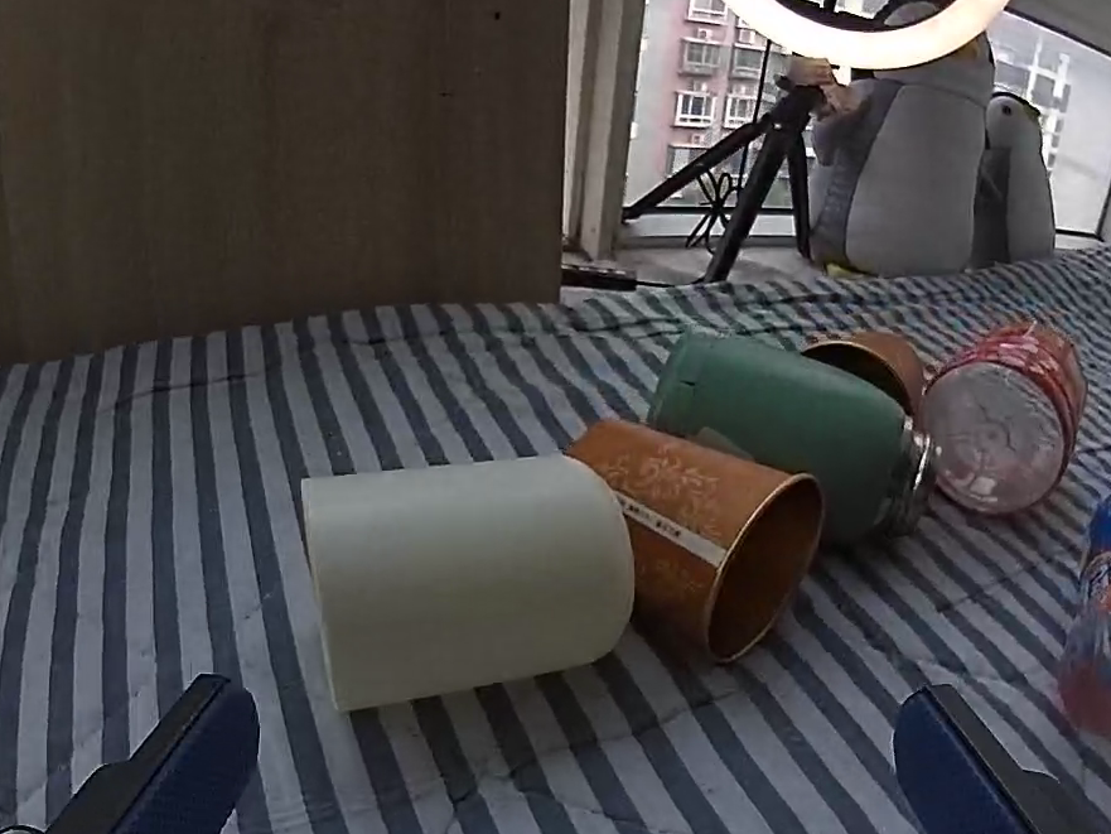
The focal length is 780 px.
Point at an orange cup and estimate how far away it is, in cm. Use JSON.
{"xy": [724, 535], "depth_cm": 24.5}
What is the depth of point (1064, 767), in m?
0.232
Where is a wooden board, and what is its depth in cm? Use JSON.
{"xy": [206, 39], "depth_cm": 38.9}
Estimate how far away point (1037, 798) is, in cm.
7.4
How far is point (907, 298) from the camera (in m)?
0.605
